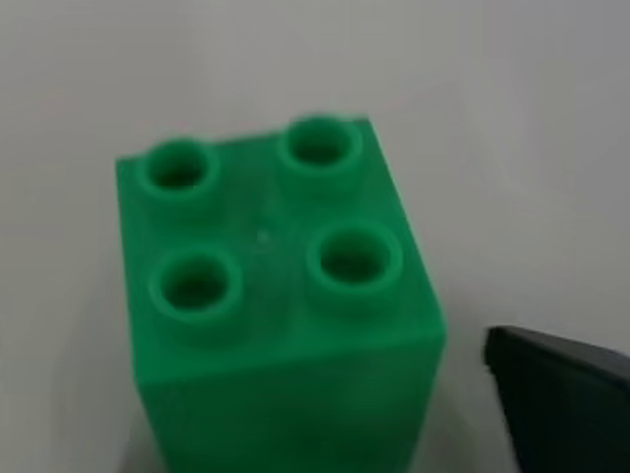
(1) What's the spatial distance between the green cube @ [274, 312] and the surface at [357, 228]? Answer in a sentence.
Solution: distance from the green cube @ [274, 312] to the surface at [357, 228] is roughly 13 millimetres
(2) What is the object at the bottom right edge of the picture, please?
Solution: A dark, blurry object, possibly a gripper finger
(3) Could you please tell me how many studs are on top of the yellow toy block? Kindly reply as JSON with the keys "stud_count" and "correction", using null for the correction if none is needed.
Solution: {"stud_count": 4, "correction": "The toy block is green, not yellow."}
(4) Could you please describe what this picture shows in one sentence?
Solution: A green toy building block with four hollow round studs on top sits on a plain greyish surface, with part of a dark object visible at the lower right edge.
